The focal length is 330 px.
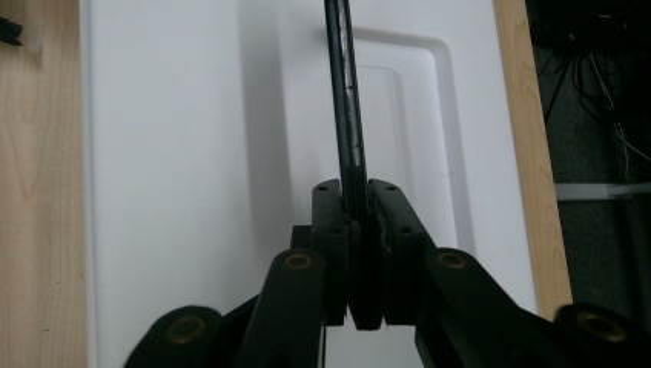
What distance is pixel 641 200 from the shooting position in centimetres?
152.1

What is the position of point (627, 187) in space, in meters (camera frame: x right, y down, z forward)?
(1.208, 0.017, 1.324)

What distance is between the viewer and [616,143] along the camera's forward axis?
150.9 cm

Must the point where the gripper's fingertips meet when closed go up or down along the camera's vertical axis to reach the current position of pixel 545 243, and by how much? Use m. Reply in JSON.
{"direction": "down", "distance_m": 0.060}

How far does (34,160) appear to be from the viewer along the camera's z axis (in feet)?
0.707

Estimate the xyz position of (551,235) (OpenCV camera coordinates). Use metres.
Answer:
(0.256, 0.058, 0.374)

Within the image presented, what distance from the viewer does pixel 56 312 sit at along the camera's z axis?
0.685 feet

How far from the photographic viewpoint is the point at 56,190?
0.217 metres

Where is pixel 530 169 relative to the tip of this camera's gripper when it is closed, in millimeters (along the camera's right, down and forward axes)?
(222, -23, 261)

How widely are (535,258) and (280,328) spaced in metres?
0.391

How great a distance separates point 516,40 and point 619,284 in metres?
1.554

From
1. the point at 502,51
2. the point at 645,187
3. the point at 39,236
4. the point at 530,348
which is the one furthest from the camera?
the point at 645,187

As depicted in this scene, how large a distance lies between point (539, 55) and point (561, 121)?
0.293 meters

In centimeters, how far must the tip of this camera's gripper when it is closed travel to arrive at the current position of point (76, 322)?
21.2

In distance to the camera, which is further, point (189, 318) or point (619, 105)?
point (619, 105)

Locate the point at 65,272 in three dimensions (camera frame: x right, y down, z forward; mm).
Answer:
(-167, 57, 213)

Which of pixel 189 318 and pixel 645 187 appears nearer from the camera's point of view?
pixel 189 318

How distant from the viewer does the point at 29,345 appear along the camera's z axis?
20.2cm

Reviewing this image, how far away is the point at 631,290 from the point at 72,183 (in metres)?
1.968

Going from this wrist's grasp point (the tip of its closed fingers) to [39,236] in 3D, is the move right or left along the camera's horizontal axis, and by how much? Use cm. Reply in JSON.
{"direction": "left", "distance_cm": 19.1}

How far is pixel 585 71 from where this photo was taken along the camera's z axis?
1.493m

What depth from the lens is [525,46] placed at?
1.296 ft

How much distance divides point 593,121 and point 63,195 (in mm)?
1874

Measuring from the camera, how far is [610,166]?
4.834ft

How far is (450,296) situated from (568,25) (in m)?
1.694

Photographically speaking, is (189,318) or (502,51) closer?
(189,318)

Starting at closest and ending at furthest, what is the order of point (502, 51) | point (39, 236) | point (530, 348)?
point (530, 348) → point (39, 236) → point (502, 51)
